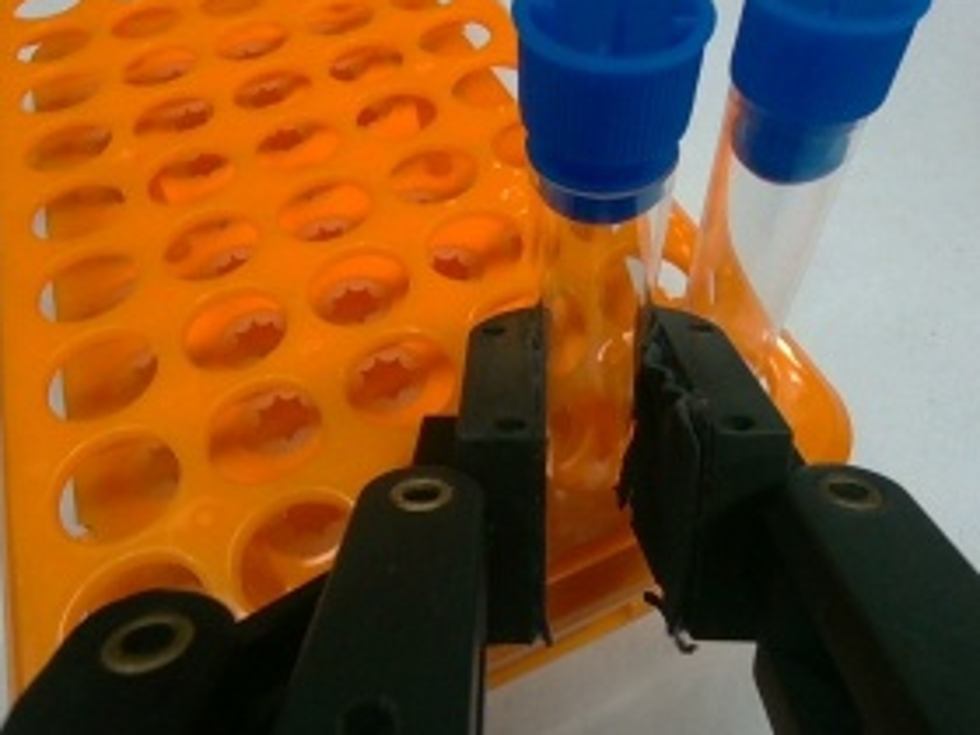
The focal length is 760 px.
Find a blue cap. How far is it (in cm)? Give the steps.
Location: (614, 15)
Edge pixels: (519, 91), (694, 91)
Apparent size = 694 - 519 = 175 px
True size ~ 1.2 cm
Depth = focal length * true size / apparent size = 760 * 1.2 / 175 = 5.2 cm
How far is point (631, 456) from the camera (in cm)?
9.2
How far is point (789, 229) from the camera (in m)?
0.078
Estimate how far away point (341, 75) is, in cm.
18.2
